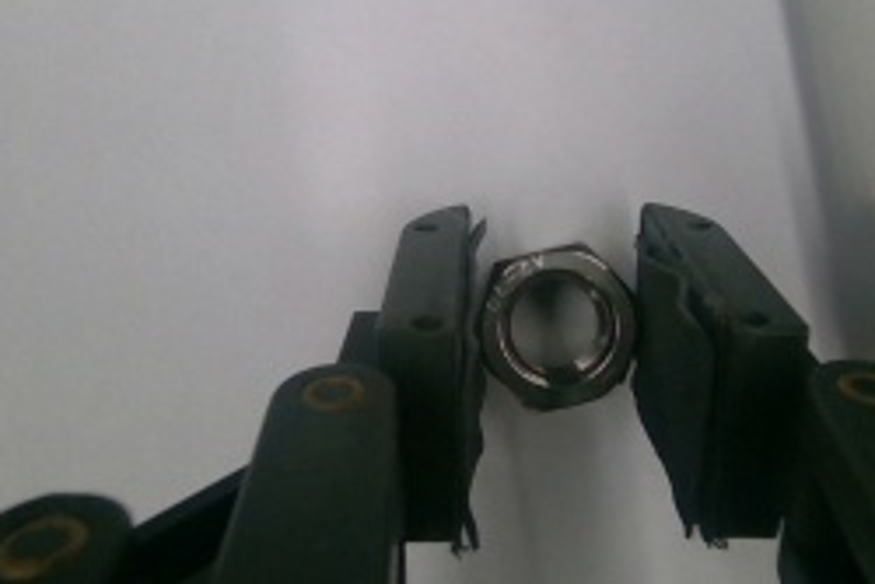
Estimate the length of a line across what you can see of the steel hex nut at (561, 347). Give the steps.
True size ≈ 1.8 cm
Edge pixels: (538, 252), (576, 404)
Size in the image = sqrt((576 - 538)^2 + (404 - 252)^2) = 157 px
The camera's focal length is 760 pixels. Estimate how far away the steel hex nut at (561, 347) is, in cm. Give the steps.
Distance = focal length * true size / size in the image = 760 * 1.8 / 157 = 8.7 cm
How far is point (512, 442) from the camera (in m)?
0.111
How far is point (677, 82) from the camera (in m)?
0.113
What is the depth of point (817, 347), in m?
0.112
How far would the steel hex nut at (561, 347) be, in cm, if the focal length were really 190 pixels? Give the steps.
Distance = focal length * true size / size in the image = 190 * 1.8 / 157 = 2.2 cm
